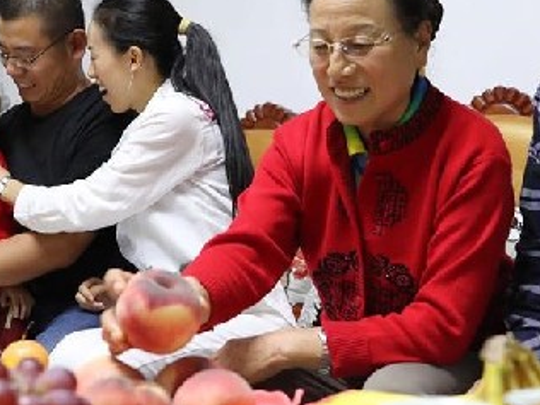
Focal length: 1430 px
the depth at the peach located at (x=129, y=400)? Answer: 129.5 cm
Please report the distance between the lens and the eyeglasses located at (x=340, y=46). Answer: 161.8 cm
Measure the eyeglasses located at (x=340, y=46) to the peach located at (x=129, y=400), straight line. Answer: 52.0 cm
